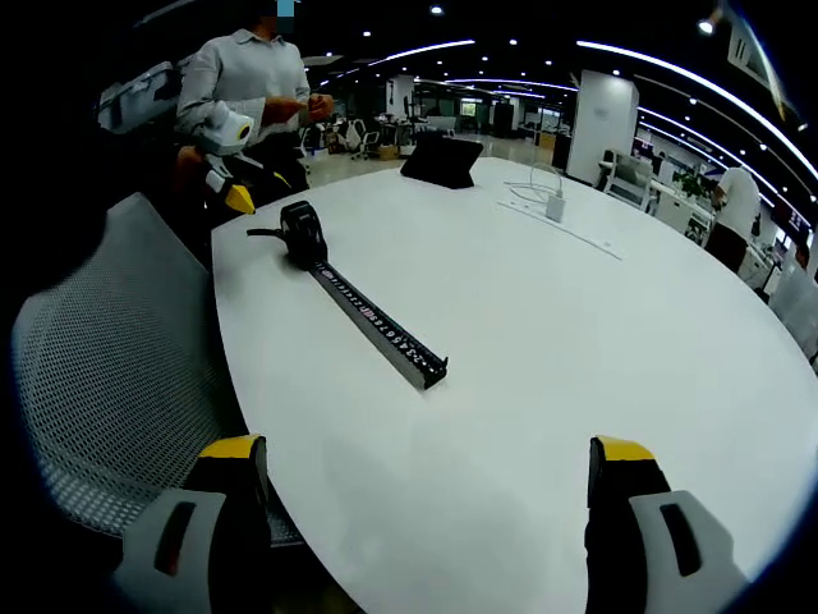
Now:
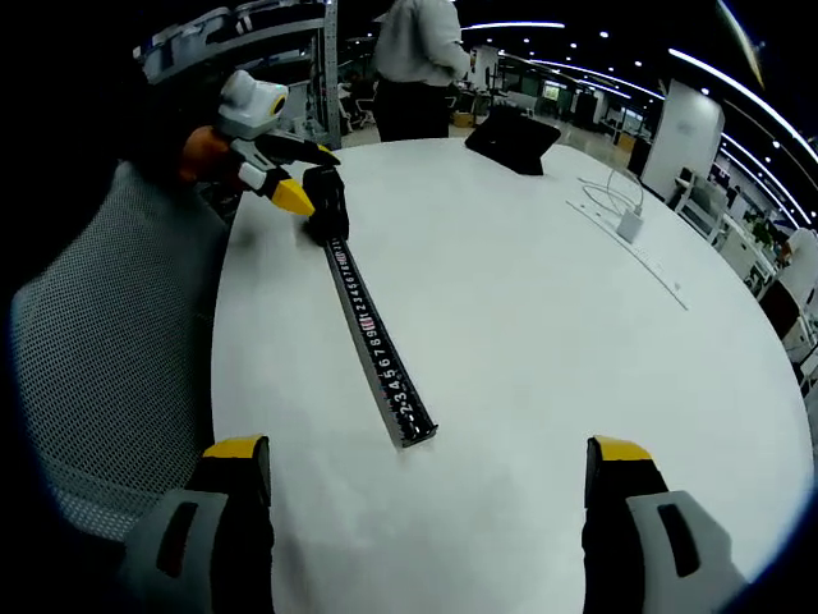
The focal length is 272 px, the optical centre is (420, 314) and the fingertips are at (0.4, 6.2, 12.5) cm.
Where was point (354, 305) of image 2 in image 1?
[353, 303]
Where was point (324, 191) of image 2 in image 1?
[303, 222]
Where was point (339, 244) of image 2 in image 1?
[322, 265]
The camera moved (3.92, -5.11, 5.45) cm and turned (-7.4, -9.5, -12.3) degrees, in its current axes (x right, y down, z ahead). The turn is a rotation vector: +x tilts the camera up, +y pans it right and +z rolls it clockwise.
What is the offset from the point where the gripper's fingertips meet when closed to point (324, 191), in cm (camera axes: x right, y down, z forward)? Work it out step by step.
Same point in image 1: (303, 222)
Lens distortion: significant, but it mostly cancels in the depth
Without the rotation = (303, 222) rotated by (7.4, 9.5, 12.3) degrees = (374, 168)
Shift in x = 374 - 324 = 50 px
Pixels from centre = 374 - 420 = -46 px
Depth = (focal length * move right - pixels from centre * move ahead) / shift = (272 * 3.92 - (-46) * 5.45) / 50 = (1066.24 - (-250.7)) / 50 = 1316.94 / 50 = 26.3 cm
Right of the camera ~ -10.6 cm
Down from the camera ~ -13.5 cm
From the fingertips = (right, down, depth) - fingertips = (-10.6, -13.5, 26.3) - (0.4, 6.2, 12.5) = (-11.0, -19.7, 13.8) cm
Between the fingers? no
